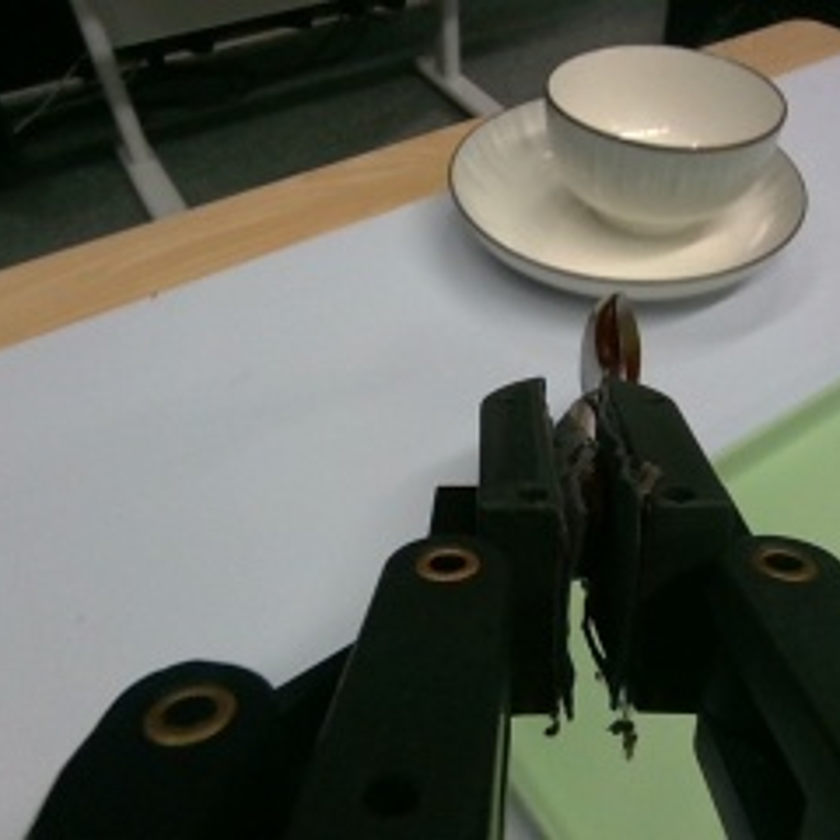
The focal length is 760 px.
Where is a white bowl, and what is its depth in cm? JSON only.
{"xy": [663, 113], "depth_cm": 40.5}
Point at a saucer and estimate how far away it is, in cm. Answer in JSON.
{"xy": [547, 236], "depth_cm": 39.4}
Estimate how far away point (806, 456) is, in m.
0.304
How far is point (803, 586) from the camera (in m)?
0.069
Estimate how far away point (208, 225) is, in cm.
44.8
